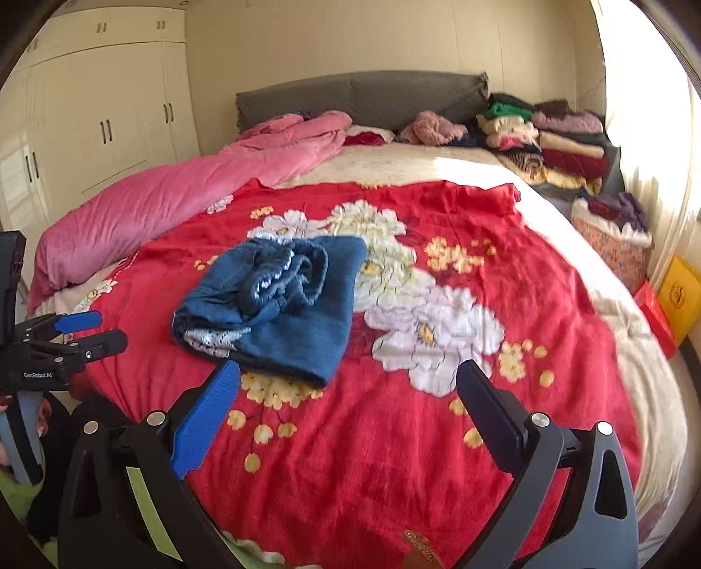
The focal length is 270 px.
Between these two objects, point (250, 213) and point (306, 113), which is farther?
point (306, 113)

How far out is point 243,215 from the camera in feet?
1.688

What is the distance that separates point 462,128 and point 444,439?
1.870 metres

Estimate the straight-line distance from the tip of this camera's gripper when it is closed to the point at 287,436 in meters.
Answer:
0.115

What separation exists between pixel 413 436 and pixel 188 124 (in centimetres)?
332.0

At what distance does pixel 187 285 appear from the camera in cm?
37.7

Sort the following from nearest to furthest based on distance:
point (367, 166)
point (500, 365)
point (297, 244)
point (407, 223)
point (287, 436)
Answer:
point (287, 436)
point (500, 365)
point (297, 244)
point (407, 223)
point (367, 166)

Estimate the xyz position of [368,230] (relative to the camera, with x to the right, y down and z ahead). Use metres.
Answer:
(0.035, -0.100, 0.456)

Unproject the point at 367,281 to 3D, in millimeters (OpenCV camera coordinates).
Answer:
(24, -8, 340)

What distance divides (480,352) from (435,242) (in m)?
0.231

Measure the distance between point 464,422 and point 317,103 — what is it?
2.314m

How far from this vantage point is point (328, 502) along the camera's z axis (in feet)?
0.491

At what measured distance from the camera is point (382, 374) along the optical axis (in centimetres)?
23.1

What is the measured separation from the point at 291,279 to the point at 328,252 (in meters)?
0.083

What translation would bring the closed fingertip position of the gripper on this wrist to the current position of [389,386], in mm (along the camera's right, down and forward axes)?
(34, 48, 89)

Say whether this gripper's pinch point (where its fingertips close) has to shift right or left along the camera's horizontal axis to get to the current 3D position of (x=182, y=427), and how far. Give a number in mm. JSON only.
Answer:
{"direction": "left", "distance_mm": 51}

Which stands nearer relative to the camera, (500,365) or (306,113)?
(500,365)

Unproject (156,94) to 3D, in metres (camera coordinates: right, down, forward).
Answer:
(-1.891, -1.905, 1.604)

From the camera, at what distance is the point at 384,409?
0.200 metres

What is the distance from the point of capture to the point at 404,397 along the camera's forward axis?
20.9 centimetres

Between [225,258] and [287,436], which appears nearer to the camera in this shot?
[287,436]

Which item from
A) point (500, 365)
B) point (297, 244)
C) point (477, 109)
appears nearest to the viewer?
point (500, 365)

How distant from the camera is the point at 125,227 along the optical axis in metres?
0.498

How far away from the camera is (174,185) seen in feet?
1.944

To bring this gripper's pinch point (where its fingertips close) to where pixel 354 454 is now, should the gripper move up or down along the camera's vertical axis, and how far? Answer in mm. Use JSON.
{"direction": "down", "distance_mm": 88}

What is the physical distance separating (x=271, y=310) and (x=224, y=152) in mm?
1083

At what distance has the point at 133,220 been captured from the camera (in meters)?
0.512
